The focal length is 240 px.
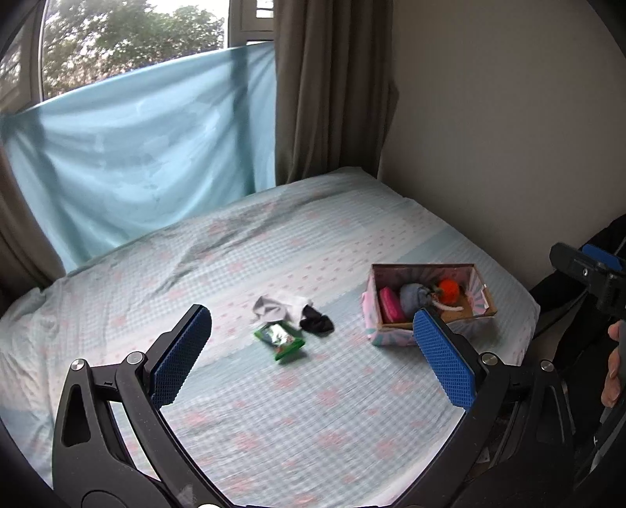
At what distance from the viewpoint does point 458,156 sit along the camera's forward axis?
0.799m

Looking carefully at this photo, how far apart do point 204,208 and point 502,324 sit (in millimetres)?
1258

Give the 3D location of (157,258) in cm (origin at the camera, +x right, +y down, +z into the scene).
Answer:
(-49.5, 5.4, 65.4)

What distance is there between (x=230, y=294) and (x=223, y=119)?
2.341 ft

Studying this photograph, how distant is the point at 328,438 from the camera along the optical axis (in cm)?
35.0

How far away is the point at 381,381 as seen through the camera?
0.442 meters

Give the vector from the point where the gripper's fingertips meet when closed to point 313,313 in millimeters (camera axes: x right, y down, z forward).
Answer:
(3, 134, 420)

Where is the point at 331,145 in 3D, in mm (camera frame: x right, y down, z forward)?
(85, -446, 1054)

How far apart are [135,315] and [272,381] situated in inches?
16.73

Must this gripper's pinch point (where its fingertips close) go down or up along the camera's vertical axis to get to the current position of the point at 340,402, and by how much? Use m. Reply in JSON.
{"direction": "down", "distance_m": 0.293}

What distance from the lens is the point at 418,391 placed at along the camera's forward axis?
1.362 ft

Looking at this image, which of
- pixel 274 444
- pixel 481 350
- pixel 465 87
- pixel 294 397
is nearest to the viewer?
pixel 274 444

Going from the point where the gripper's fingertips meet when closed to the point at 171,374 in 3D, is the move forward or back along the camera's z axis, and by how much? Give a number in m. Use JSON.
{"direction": "back", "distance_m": 0.062}

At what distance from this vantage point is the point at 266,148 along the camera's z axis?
1.039m

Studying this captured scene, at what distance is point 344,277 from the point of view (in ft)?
2.188

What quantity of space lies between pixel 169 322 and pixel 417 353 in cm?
61.9

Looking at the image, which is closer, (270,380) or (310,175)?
(270,380)

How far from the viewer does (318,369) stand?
46.7 cm

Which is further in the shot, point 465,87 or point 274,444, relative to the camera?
point 465,87

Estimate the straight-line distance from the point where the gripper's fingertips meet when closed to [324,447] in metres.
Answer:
0.412

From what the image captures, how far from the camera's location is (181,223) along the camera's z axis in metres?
0.749

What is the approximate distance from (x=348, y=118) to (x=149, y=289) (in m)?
1.068

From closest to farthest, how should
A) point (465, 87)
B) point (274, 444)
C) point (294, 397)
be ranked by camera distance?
point (274, 444), point (294, 397), point (465, 87)

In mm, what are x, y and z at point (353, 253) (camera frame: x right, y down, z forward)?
(124, 33, 737)

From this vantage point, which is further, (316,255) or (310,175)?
(310,175)

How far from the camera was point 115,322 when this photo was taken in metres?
0.480

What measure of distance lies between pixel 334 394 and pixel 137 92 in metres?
1.118
